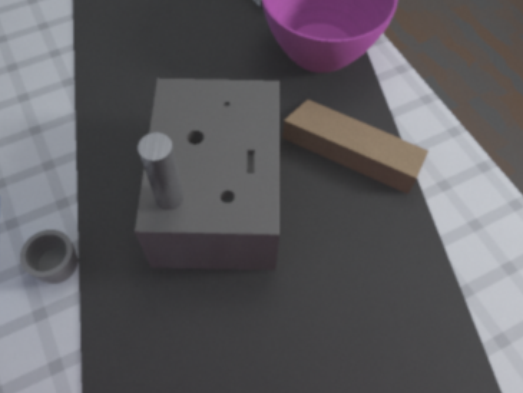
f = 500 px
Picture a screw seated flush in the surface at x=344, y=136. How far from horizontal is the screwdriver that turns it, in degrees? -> 64
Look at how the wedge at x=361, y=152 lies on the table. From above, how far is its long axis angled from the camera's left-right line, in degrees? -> 29
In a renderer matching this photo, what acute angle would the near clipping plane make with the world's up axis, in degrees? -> 60
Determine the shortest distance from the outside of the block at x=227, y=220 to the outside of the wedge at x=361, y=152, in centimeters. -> 0.6
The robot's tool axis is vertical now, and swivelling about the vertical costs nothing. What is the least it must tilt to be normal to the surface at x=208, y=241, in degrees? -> 90
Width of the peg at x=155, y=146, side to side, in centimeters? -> 1.9
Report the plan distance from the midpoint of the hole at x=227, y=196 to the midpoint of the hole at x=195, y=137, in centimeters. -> 5.3
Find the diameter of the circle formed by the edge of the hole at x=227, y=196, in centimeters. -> 1.0
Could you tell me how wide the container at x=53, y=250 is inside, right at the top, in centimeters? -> 2.8
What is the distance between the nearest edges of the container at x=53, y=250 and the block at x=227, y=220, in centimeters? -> 5.1
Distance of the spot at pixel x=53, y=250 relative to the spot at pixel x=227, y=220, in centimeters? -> 14.2
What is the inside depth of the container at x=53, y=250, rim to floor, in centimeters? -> 1.9
